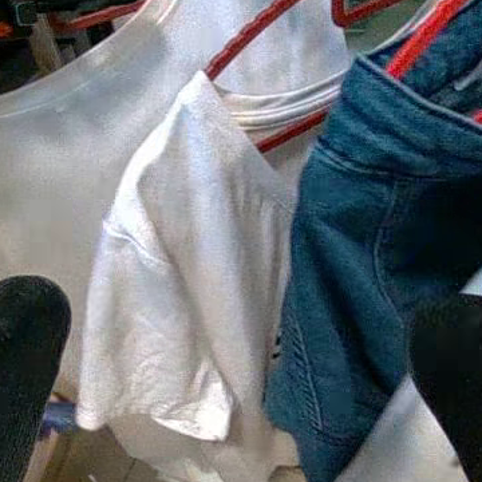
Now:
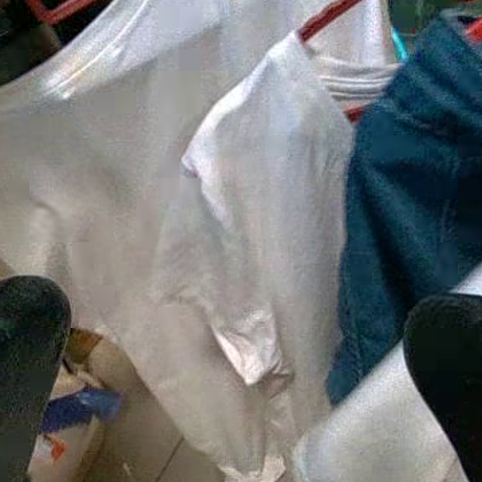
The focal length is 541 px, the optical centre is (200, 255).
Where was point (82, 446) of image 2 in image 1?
[44, 460]
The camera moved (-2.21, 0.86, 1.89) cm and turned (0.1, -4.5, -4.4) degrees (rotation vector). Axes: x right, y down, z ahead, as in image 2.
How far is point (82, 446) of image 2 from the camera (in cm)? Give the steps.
In image 1: (44, 460)
Lens distortion: small
Without the rotation = (44, 460) rotated by (-0.1, 4.5, 4.4) degrees = (74, 446)
Shift in x = 74 - 82 = -8 px, too small to triangulate
Depth ≈ 103.3 cm
